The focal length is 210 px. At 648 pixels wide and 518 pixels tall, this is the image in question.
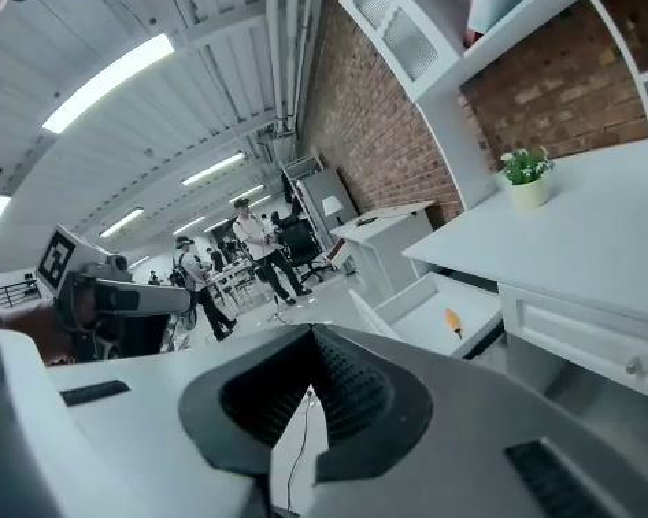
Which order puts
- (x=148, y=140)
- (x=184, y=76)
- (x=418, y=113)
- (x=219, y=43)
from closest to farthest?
(x=418, y=113) < (x=219, y=43) < (x=184, y=76) < (x=148, y=140)

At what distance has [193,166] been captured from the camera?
307.3cm

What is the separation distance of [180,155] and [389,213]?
3.308 meters

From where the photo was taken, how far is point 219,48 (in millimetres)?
1239

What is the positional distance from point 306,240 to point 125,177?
3.192 m

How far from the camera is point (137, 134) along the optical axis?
5.578 ft

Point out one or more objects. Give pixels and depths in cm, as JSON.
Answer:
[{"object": "screwdriver", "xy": [452, 322], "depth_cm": 57.5}]

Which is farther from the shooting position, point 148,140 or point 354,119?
point 148,140

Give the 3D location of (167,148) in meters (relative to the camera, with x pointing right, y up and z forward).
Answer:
(-2.342, 1.577, 2.335)

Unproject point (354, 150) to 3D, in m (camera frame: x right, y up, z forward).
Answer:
(0.335, 1.160, 2.015)

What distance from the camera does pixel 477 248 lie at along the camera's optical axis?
1.646ft

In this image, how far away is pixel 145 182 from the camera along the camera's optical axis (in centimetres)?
261.8

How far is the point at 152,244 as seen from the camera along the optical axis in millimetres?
3714

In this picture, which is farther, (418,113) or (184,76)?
(184,76)

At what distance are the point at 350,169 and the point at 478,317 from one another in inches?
89.30

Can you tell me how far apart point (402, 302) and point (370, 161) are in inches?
62.24

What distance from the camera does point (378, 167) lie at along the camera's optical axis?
1.793 meters

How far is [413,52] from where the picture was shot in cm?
50.7
